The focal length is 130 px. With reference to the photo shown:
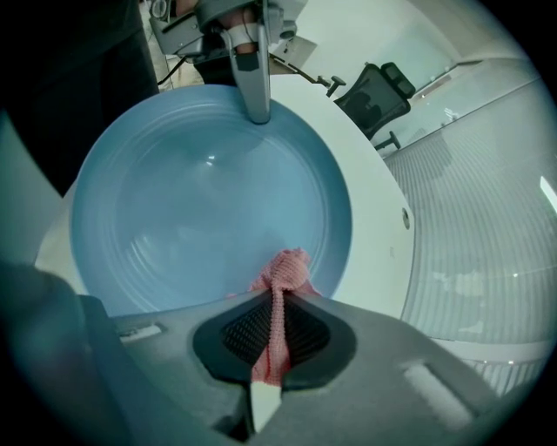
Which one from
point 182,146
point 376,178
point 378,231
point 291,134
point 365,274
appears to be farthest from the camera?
point 376,178

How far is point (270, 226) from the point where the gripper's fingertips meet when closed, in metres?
0.054

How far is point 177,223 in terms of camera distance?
0.103 metres

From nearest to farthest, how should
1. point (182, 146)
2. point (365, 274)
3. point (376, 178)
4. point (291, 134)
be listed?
point (182, 146)
point (291, 134)
point (365, 274)
point (376, 178)

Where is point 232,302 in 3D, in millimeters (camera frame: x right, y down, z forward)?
(-29, 51, 72)

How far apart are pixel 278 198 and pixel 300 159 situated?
53mm

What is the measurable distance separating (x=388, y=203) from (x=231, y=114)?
0.358 meters

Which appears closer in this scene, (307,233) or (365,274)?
(307,233)

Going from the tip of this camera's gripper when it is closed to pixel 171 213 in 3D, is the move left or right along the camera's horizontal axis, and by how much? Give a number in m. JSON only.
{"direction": "left", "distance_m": 0.092}

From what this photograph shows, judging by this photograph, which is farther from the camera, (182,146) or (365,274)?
(365,274)

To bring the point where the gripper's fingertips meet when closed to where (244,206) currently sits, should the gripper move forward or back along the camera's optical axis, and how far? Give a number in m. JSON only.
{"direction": "forward", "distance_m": 0.022}

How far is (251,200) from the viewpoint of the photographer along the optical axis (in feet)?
0.430

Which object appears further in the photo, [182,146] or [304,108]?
[304,108]

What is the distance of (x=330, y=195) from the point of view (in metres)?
0.138

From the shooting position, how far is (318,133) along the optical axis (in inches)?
7.93

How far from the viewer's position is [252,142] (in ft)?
0.439

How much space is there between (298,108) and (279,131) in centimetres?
12.6

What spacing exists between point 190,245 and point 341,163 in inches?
9.84

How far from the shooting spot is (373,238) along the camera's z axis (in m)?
0.206

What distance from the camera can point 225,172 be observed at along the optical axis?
0.126 m

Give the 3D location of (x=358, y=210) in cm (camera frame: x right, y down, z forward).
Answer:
(13.2, -1.9, 19.9)

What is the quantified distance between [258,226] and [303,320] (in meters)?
0.090

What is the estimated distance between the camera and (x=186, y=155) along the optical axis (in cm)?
11.0

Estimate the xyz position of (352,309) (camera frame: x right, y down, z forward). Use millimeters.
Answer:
(43, 52, 62)

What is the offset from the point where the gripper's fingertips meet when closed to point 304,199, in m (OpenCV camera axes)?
(0.035, -0.077, 0.035)

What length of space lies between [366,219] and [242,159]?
21.8 cm

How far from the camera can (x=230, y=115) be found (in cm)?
12.1
